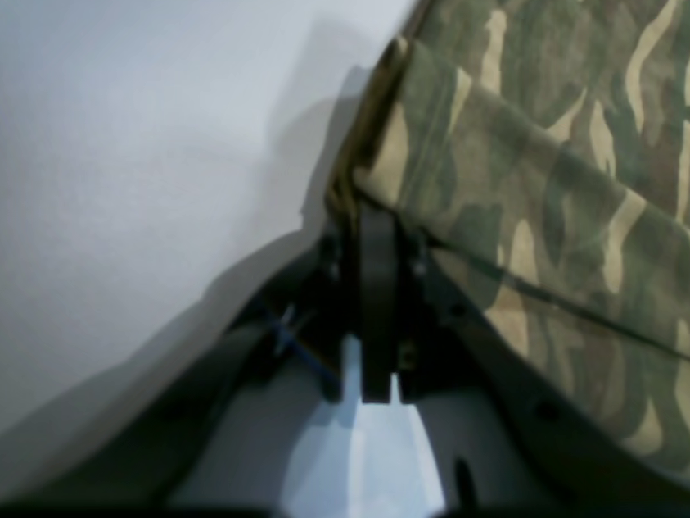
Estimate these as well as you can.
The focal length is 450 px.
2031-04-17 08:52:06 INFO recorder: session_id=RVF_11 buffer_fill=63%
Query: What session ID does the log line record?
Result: The session ID is RVF_11.
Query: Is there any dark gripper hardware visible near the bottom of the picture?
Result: Yes, there is.
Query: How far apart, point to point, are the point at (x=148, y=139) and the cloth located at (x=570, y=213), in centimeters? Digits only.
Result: 12.5
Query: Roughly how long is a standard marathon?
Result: A standard marathon is about 42.2 kilometres, or 26.2 miles, long.
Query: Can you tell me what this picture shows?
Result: A dark gripper reaches in from the bottom toward a folded piece of camouflage-patterned fabric lying on a pale, plain surface.
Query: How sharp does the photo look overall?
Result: It looks soft and somewhat blurry, especially around the dark parts at the bottom.
